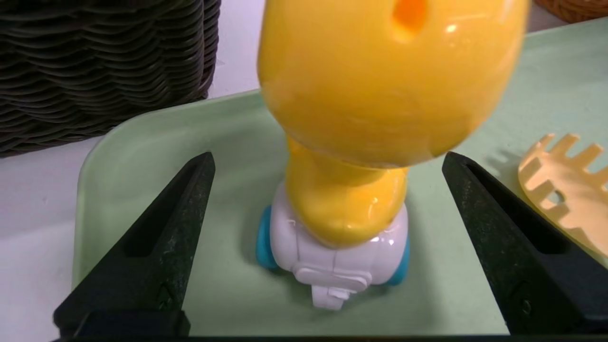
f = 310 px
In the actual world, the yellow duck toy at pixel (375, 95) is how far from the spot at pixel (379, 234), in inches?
2.7
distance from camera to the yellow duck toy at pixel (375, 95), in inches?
2.0
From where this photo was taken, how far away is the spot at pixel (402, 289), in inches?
5.1
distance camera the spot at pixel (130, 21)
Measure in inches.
3.9
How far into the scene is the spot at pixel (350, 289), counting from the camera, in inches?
4.3
